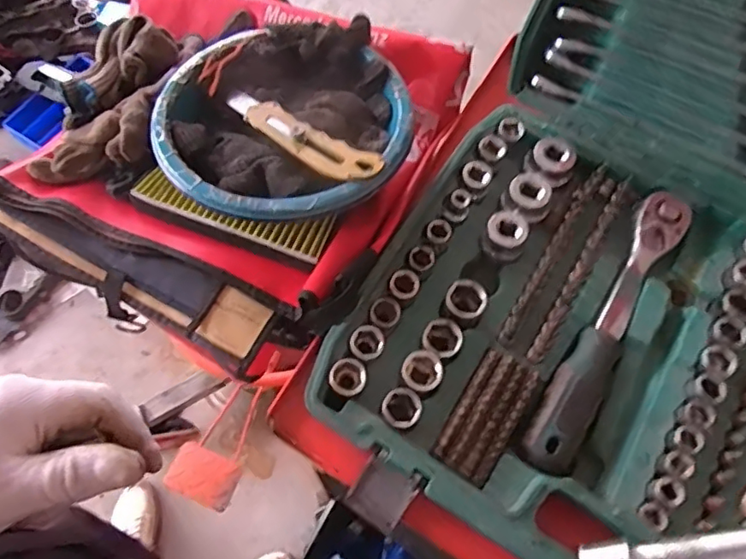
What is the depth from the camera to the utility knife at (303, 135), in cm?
46.3
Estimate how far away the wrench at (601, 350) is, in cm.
43.3
